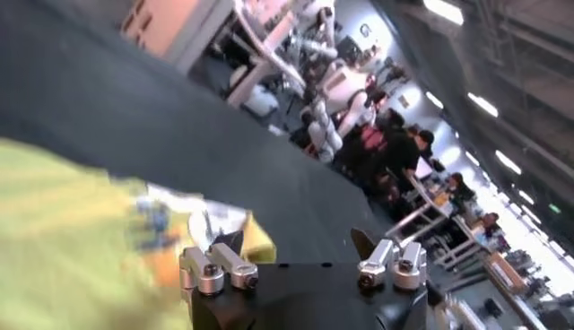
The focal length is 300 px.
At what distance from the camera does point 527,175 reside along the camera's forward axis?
5.110 meters

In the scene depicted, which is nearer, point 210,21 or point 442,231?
point 210,21

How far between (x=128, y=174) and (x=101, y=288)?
5.40 inches

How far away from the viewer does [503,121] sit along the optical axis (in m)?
5.421

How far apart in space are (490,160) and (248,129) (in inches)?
250.11

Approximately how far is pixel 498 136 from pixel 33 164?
6.738 metres

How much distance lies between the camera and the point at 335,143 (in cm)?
205.9

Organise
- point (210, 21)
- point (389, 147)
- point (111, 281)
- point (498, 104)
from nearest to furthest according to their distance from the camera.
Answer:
point (111, 281) < point (210, 21) < point (389, 147) < point (498, 104)

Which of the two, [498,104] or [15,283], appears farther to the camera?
[498,104]

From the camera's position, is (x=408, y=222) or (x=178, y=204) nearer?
(x=178, y=204)

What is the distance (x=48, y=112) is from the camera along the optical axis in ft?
0.894

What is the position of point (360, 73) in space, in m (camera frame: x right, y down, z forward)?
(0.529, -0.666, 2.114)

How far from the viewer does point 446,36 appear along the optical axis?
624.9cm

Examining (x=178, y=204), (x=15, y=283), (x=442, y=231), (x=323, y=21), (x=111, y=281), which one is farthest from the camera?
(x=442, y=231)

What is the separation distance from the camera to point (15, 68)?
277 millimetres

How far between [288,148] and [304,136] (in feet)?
5.654

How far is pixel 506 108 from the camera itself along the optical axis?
5.350 metres

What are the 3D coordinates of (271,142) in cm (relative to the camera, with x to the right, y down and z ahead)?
(-3.5, -5.2, 64.3)

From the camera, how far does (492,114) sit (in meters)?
5.555

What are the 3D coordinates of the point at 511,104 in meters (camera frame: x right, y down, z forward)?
(4.032, -1.102, 5.247)

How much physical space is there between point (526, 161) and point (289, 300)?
6.520 meters

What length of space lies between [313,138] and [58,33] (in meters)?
1.947

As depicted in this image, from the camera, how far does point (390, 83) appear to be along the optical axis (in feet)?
8.613
